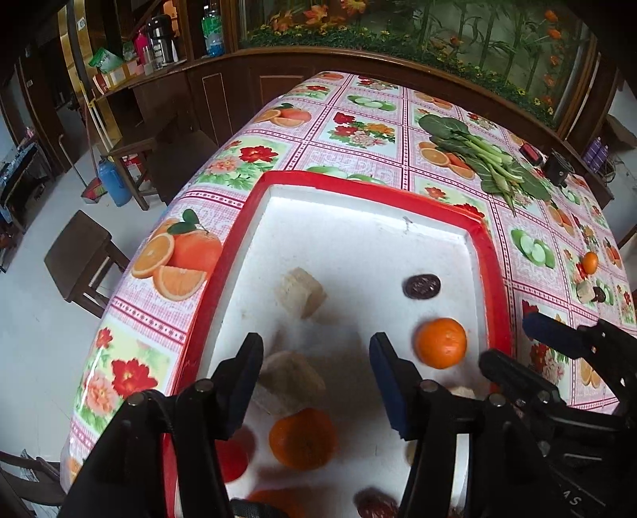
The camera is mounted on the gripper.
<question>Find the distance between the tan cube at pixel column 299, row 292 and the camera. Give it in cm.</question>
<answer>Roughly 14.3 cm</answer>
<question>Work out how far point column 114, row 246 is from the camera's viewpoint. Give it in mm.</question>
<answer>Roughly 575 mm</answer>
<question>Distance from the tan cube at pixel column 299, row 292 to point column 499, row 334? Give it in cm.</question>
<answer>Roughly 14.6 cm</answer>
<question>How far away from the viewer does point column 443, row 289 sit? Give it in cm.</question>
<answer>Roughly 17.4 cm</answer>
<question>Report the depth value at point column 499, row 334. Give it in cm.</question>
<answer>Roughly 13.6 cm</answer>
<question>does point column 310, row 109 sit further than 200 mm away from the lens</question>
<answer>Yep</answer>
